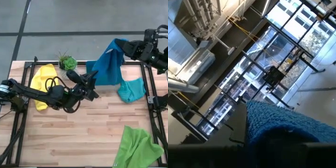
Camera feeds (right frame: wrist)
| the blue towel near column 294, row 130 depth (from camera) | 7 cm. |
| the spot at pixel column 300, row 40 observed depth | 479 cm. |
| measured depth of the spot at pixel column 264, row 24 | 475 cm. |
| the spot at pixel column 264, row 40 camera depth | 474 cm. |
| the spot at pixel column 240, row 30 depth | 469 cm. |
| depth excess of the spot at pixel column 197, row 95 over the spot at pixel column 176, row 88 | 157 cm. |
